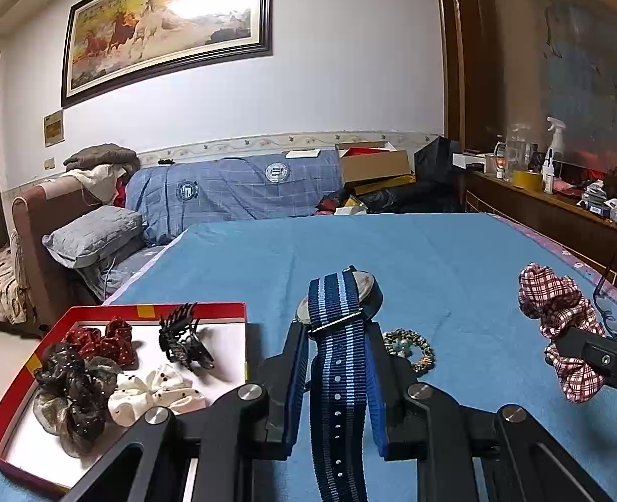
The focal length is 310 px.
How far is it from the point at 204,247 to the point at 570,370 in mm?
644

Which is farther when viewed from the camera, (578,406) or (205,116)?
(205,116)

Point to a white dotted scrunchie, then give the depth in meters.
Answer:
[156, 389], 0.215 meters

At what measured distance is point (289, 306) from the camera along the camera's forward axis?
0.420 meters

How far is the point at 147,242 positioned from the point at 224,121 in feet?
3.007

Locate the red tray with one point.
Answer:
[9, 419]

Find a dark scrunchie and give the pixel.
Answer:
(70,389)

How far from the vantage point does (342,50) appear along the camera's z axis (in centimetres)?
166.8

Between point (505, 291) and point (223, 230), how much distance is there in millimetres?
616

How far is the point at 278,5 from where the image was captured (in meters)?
1.571

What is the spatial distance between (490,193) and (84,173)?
218.9 centimetres

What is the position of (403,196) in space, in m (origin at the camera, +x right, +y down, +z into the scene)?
(0.442, -0.255, 1.404)

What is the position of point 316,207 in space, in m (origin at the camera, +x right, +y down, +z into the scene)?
(0.042, -0.223, 1.616)

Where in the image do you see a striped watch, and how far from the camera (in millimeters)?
(338, 369), 100 millimeters

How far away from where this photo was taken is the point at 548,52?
73.3 centimetres

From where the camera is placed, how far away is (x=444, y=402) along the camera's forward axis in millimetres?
67

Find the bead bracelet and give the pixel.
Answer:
[404, 346]

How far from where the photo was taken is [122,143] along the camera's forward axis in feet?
6.396

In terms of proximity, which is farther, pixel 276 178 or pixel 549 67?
pixel 276 178

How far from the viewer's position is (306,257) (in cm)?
57.0

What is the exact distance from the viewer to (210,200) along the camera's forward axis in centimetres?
175.1

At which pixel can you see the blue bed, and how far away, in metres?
(439, 267), 0.502 metres

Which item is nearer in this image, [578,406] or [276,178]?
[578,406]
